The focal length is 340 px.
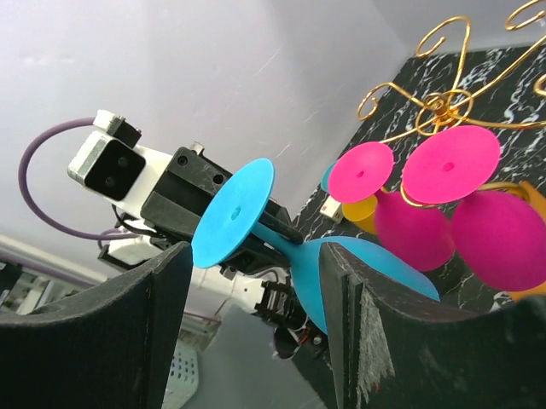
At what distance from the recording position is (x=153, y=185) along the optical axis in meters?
0.27

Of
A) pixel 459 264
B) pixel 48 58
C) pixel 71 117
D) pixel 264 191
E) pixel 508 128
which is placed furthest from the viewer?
pixel 71 117

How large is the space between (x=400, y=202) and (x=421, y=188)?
3.83 inches

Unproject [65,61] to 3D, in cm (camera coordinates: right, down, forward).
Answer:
(-43.1, -30.2, 68.7)

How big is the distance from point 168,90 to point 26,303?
2.291 ft

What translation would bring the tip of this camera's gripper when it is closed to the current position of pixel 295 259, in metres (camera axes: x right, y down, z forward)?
(0.022, 0.016, 0.063)

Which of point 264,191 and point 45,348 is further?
point 264,191

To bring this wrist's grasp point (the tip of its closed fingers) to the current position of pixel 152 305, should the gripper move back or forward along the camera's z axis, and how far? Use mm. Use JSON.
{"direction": "back", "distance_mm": 56}

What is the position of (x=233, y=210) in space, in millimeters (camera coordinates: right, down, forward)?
(-25, 1, 206)

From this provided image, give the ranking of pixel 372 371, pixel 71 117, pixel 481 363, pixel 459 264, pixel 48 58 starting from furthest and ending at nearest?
pixel 71 117 → pixel 48 58 → pixel 459 264 → pixel 372 371 → pixel 481 363

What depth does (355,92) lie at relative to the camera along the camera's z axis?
38.54 inches

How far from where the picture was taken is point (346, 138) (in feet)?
3.28

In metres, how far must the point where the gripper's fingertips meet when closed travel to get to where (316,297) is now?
0.08

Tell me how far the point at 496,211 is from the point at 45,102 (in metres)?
0.82

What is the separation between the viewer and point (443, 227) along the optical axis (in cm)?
37.9

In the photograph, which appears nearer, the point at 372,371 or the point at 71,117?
the point at 372,371

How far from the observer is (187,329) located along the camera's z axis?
3.164ft

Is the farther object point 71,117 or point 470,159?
point 71,117

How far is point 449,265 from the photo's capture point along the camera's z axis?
0.58 meters

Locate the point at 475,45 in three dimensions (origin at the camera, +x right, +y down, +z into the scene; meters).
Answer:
(0.488, -0.392, 0.802)

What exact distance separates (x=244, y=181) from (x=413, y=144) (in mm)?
682

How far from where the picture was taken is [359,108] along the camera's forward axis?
0.97 meters

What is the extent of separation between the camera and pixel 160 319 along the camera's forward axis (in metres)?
0.10

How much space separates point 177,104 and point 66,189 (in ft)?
1.05

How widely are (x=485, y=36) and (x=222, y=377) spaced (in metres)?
1.05

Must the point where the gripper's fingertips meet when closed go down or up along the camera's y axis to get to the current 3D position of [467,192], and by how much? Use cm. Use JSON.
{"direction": "up", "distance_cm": 2.7}

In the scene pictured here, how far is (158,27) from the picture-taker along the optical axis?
0.73m
